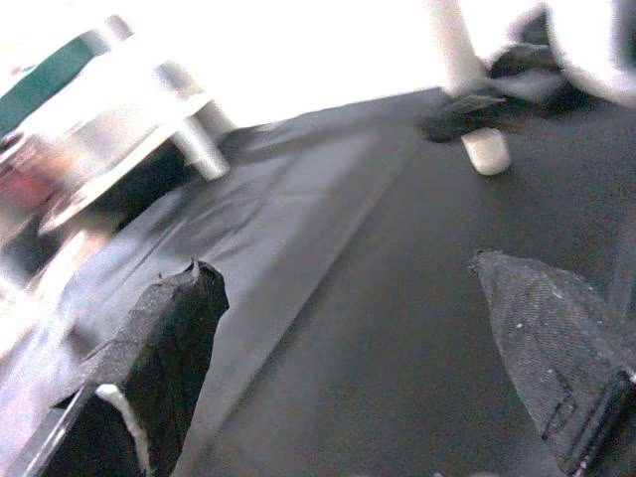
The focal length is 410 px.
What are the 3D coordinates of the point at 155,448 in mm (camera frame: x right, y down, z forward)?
(-28, 35, 67)

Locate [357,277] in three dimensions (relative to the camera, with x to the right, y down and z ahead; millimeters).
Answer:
(28, 33, 338)

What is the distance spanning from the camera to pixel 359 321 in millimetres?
301

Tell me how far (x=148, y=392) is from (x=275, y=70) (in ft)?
2.261

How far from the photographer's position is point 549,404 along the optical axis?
0.075 meters

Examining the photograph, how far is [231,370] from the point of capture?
0.344m

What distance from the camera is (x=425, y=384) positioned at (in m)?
0.234

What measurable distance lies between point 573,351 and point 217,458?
27.9 centimetres

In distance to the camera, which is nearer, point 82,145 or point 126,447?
point 126,447

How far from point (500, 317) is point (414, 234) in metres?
0.246

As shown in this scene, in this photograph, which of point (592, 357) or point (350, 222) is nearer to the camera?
point (592, 357)

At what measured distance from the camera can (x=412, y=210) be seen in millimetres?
359

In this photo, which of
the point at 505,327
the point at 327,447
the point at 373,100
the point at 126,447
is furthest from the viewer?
the point at 373,100

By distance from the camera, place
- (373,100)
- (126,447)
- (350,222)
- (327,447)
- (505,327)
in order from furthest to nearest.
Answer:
(373,100) > (350,222) > (327,447) > (505,327) > (126,447)

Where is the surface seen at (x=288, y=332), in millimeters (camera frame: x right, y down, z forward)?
(-28, 78, 338)

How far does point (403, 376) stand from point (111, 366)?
21.2cm

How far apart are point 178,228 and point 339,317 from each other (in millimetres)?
417

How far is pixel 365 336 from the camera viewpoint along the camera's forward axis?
0.289 meters

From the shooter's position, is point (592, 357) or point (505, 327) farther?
point (505, 327)

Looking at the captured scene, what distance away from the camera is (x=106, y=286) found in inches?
24.64

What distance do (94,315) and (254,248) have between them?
27.3 centimetres

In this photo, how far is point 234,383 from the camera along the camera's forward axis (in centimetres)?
33.0

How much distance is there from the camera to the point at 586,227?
246 millimetres
